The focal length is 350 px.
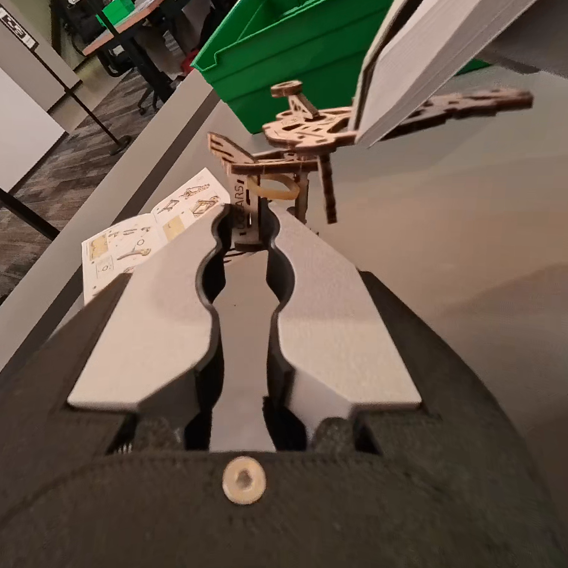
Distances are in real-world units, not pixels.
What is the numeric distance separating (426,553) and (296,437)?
0.496 feet

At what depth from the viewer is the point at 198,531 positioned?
1.89 inches

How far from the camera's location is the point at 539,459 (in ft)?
0.501

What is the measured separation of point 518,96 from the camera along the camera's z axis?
120 millimetres

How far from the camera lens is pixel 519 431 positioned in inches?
6.26

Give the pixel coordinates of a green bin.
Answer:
[303,8]

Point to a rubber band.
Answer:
(274, 194)

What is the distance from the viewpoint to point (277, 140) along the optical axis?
13.1 cm

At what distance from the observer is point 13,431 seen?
5.8cm

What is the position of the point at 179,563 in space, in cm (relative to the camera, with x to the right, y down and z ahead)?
(-1.3, 3.3, 4.5)

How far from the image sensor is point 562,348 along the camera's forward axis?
167 mm

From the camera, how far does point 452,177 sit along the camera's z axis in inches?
9.31

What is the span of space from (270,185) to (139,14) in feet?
6.883

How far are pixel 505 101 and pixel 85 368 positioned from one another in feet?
0.482

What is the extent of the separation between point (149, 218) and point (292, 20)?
252mm

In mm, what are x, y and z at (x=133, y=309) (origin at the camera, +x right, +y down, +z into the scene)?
(-37, 5, 81)
